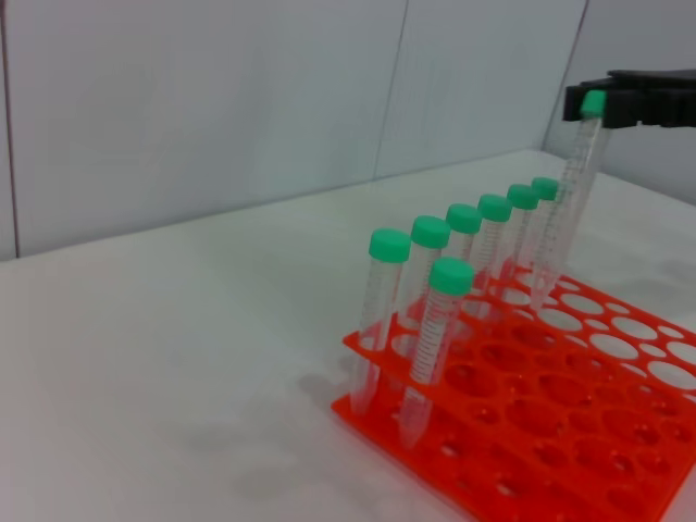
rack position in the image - (544, 458)
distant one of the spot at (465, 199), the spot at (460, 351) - The spot at (465, 199)
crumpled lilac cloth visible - Nope
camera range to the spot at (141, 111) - 517 millimetres
